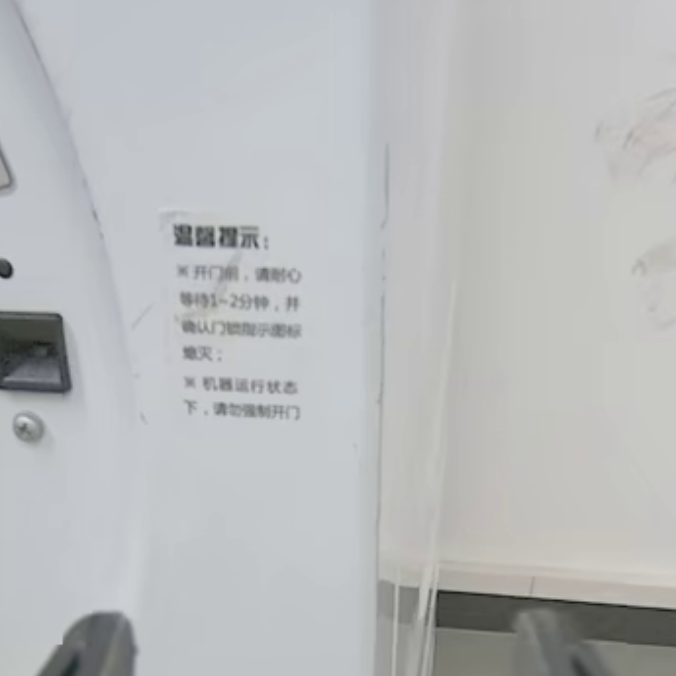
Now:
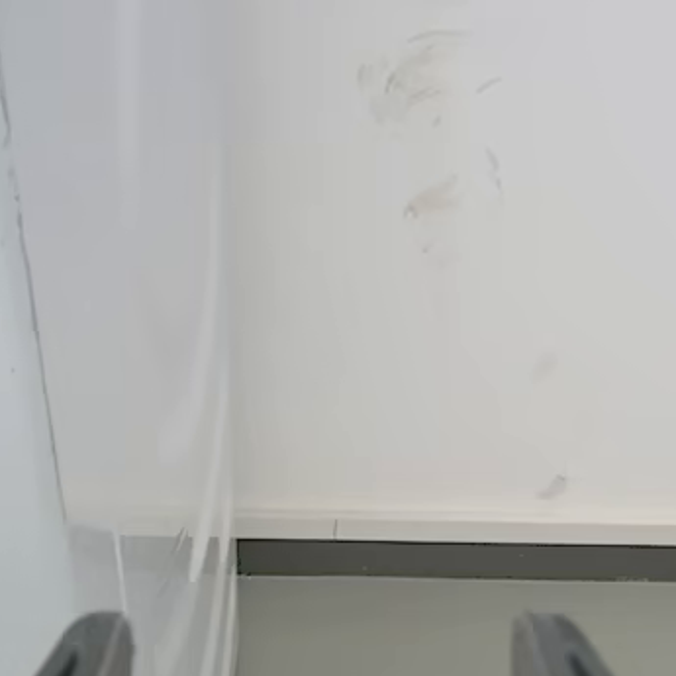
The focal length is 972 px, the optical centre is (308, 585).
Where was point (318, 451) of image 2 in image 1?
[523, 506]
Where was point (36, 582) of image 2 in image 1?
[339, 649]
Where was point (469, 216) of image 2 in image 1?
out of view
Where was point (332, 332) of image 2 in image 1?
[548, 387]
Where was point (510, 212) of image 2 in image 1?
out of view
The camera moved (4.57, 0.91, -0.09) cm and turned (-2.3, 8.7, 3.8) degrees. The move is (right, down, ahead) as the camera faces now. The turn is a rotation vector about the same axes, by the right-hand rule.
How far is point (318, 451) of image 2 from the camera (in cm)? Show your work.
In image 1: (523, 506)
Lens distortion: small
With the camera's turn undone = (523, 506) rotated by (2.3, -8.7, -3.8) degrees = (366, 460)
Parallax in x = 366 − 318 = 48 px
Pixels from centre = 366 − 308 = 58 px
Depth = (focal length × move right − pixels from centre × move ahead) ÷ parallax = (972 × 4.57 − 58 × (-0.09)) ÷ 48 = (4442.04 − (-5.22)) ÷ 48 = 4447.26 ÷ 48 = 92.7 cm
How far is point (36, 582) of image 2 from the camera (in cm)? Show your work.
In image 1: (339, 649)
Lens distortion: small
With the camera's turn undone = (339, 649) rotated by (2.3, -8.7, -3.8) degrees = (194, 613)
Parallax in x = 194 − 36 = 158 px
Pixels from centre = 194 − 308 = -114 px
Depth = (focal length × move right − pixels from centre × move ahead) ÷ parallax = (972 × 4.57 − (-114) × (-0.09)) ÷ 158 = (4442.04 − 10.26) ÷ 158 = 4431.78 ÷ 158 = 28.0 cm
